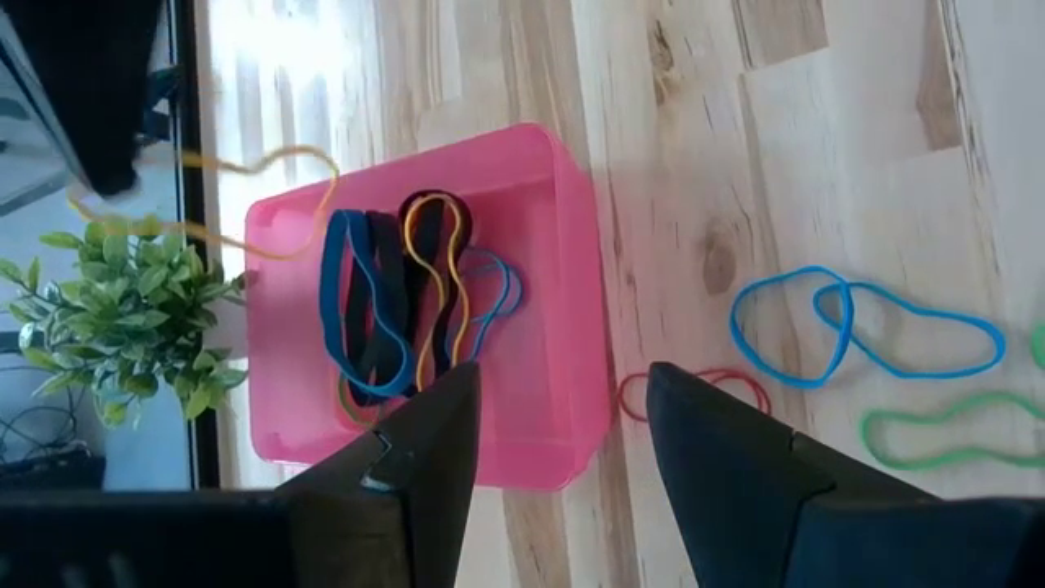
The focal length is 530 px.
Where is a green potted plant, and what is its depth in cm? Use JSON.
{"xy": [118, 324], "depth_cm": 34.3}
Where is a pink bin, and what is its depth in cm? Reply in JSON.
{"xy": [510, 170], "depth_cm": 32.7}
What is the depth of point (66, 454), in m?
2.399
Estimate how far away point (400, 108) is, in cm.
39.9
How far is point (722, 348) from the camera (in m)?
0.281
